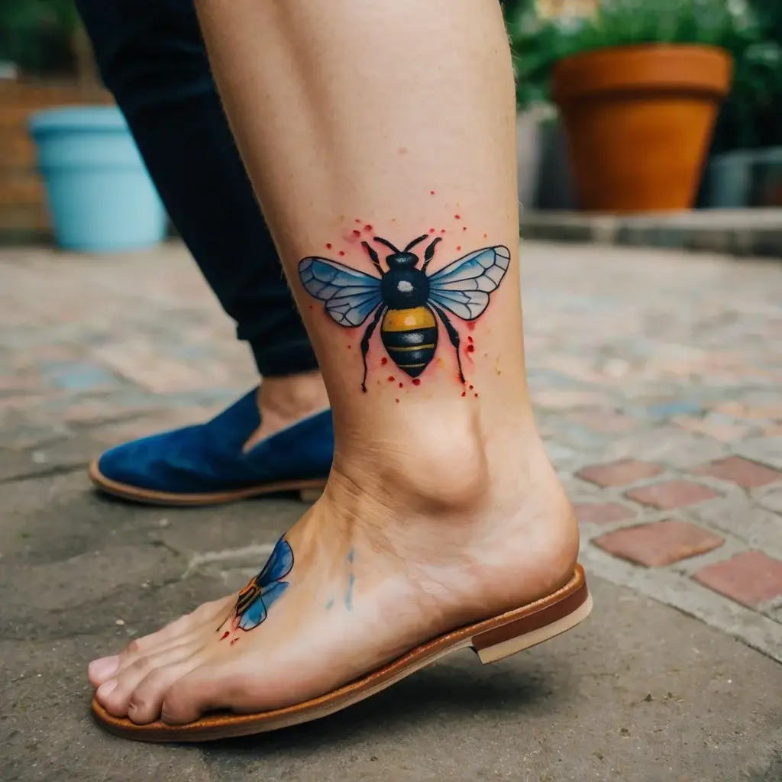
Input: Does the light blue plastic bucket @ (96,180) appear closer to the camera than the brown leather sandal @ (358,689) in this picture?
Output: No.
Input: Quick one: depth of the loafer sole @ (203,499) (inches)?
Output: Approximately 36 in.
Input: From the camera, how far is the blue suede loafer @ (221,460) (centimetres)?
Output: Approximately 91 cm.
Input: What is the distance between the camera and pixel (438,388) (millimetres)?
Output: Approximately 683 mm.
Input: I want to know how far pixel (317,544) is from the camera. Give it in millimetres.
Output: Approximately 706 mm.
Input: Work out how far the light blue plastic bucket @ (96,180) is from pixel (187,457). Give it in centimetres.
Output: Approximately 188 cm.
